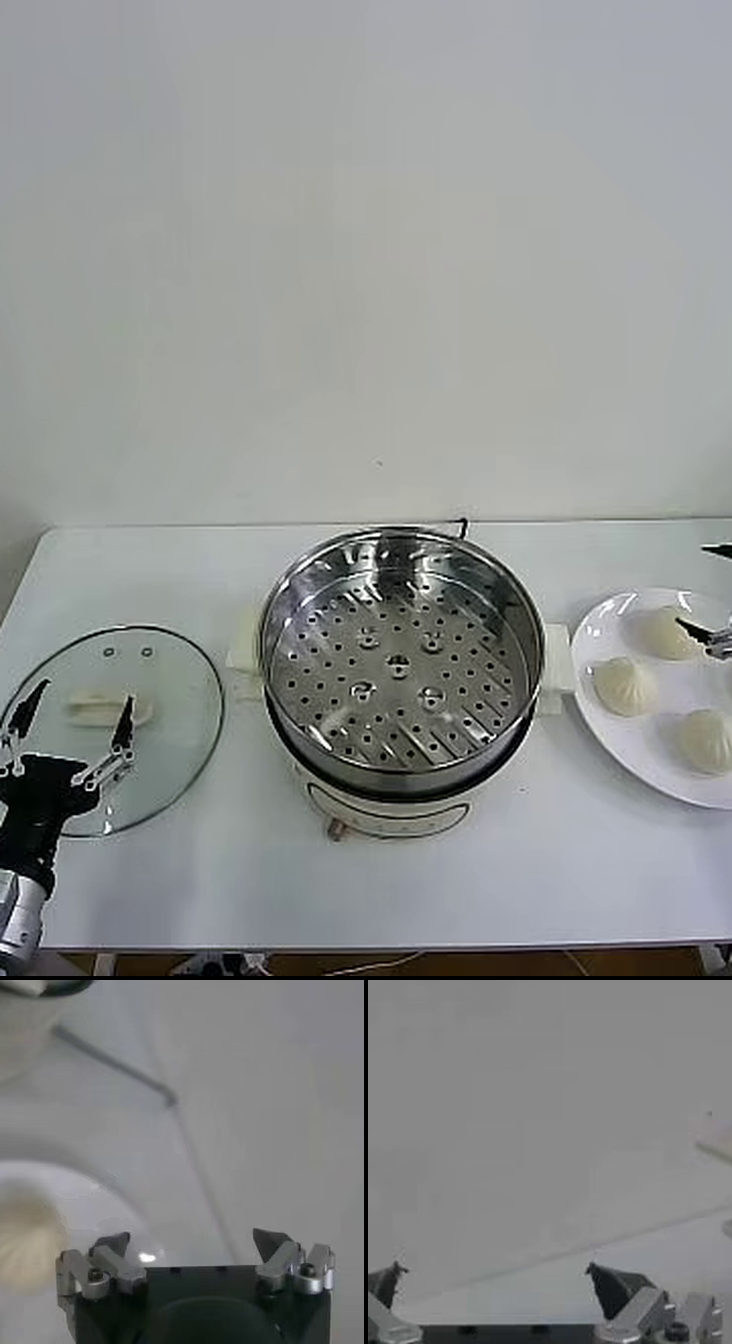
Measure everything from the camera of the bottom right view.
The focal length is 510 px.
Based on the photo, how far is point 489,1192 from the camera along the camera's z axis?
0.617 meters

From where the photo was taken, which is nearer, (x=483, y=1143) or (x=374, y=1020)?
(x=374, y=1020)

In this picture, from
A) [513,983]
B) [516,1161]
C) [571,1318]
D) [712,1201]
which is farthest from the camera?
[712,1201]

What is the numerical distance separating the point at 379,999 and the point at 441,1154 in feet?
0.621

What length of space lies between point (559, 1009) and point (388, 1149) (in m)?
0.255

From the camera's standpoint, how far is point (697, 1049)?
2.071ft

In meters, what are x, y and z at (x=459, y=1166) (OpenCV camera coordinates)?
(-0.110, 0.005, 0.601)

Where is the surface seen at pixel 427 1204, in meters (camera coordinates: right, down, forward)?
(-0.151, 0.052, 0.603)

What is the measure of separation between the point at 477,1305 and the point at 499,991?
356 mm

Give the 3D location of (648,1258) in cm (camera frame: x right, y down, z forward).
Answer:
(10.9, 11.0, 60.3)

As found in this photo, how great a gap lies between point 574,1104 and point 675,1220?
203 millimetres

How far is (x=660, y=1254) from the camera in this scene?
1.998ft

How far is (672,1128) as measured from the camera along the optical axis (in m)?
0.648

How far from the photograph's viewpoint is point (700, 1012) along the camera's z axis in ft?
2.041

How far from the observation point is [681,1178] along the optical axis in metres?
0.666

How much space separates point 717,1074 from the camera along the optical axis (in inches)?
25.36

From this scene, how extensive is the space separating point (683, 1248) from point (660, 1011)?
27.4 cm

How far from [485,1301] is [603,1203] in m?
0.191

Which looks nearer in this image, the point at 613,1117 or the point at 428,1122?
the point at 428,1122

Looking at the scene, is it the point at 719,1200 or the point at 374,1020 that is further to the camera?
the point at 719,1200

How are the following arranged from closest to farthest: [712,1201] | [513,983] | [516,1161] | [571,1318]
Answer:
[571,1318] → [513,983] → [516,1161] → [712,1201]

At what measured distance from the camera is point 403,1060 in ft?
1.827

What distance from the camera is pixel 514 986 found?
567 millimetres
